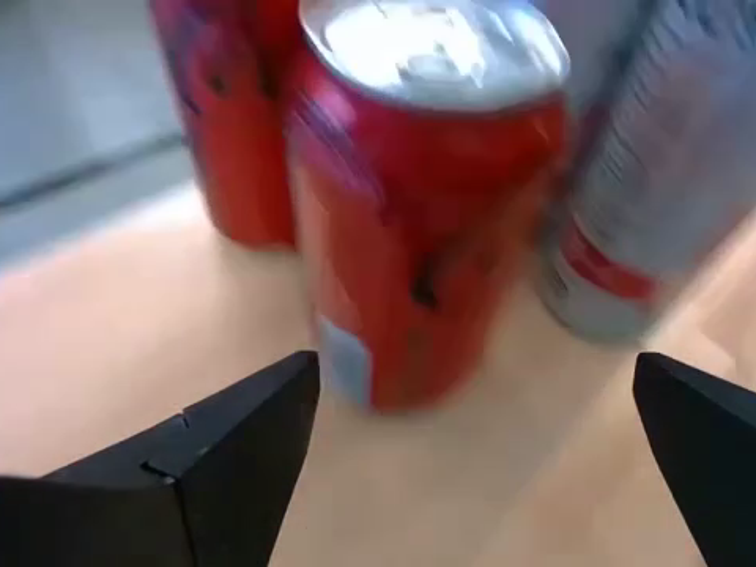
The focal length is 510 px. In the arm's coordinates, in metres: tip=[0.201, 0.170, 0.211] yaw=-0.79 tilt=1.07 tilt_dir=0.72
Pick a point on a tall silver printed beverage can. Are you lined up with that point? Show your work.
Tall silver printed beverage can: pixel (745, 63)
Where the gripper would land if lowered straight down: (439, 500)
Offset right in the picture ~ 0.060 m
Offset up in the picture ~ 0.065 m
Picture right, in the arm's axes = (cos(yaw), sin(yaw)) = (cos(-0.79), sin(-0.79)) = (0.704, -0.710)
Picture up, in the arm's axes = (-sin(yaw), cos(yaw)) = (0.710, 0.704)
Move = offset right * picture right + offset up * picture up = 0.060 * (0.704, -0.710) + 0.065 * (0.710, 0.704) = (0.088, 0.003) m
Target = tip + move = (0.201, 0.170) + (0.088, 0.003) = (0.289, 0.173) m
Distance to move = sqrt(0.088**2 + 0.003**2) = 0.088 m
Lined up (within 0.02 m)? 0.088 >= 0.02, so no
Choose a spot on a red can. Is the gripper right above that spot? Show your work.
Red can: pixel (427, 128)
Where the gripper would land if lowered straight down: (439, 500)
Offset right in the picture ~ -0.018 m
Offset up in the picture ~ 0.026 m
Picture right, in the arm's axes = (cos(yaw), sin(yaw)) = (cos(-0.79), sin(-0.79)) = (0.704, -0.710)
Picture up, in the arm's axes = (-sin(yaw), cos(yaw)) = (0.710, 0.704)
Move = offset right * picture right + offset up * picture up = -0.018 * (0.704, -0.710) + 0.026 * (0.710, 0.704) = (0.006, 0.031) m
Target = tip + move = (0.201, 0.170) + (0.006, 0.031) = (0.207, 0.201) m
Distance to move = sqrt(0.006**2 + 0.031**2) = 0.032 m
Lined up (within 0.02 m)? 0.032 >= 0.02, so no
